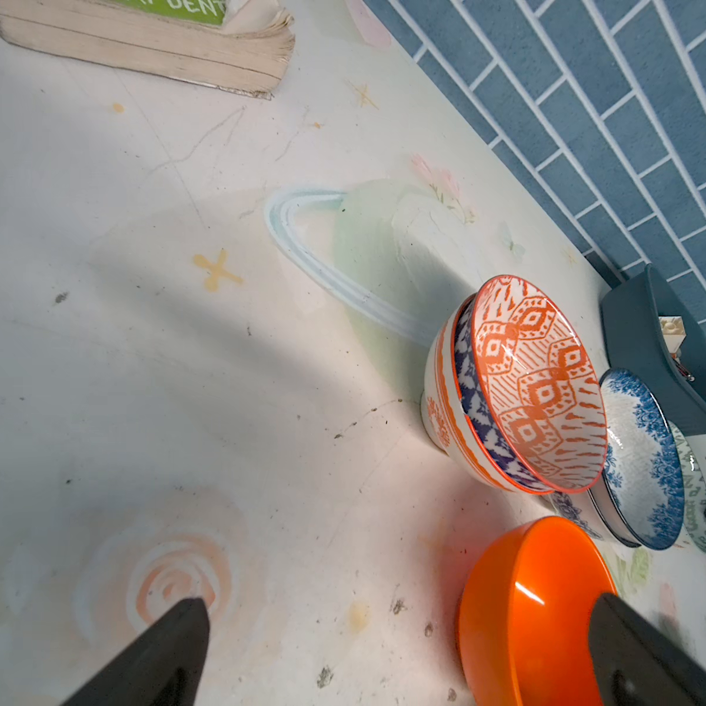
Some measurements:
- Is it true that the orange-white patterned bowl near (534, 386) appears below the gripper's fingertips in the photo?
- No.
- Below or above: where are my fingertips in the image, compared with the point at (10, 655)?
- In the image, the fingertips are above the point at (10, 655).
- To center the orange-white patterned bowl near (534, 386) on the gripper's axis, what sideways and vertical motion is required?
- The gripper should go 94mm right and 39mm down.
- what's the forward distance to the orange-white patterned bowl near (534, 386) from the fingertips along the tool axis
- Around 175mm forward.
